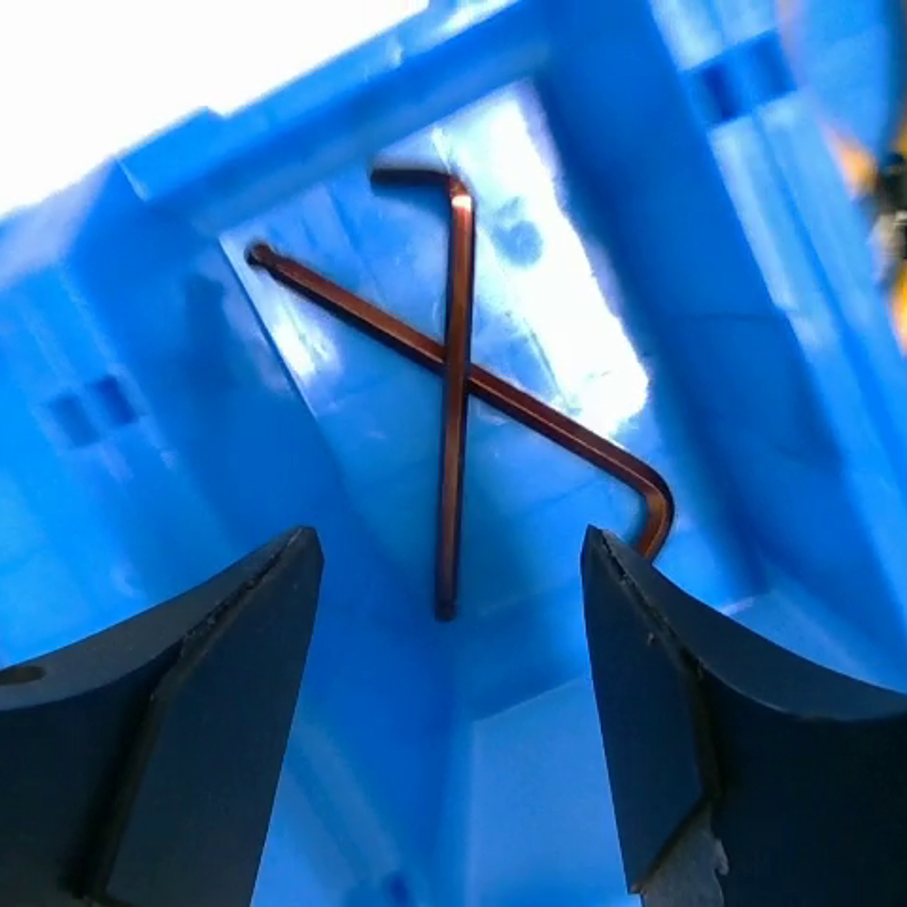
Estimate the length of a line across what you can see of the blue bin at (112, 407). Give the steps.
Actual span ≈ 22.7 cm
Edge pixels: (268, 97), (621, 871)
Span in pixels = √((621 − 268)² + (871 − 97)²) = 851 px
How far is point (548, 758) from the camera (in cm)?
25.0
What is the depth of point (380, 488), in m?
0.272
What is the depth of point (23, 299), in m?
0.155
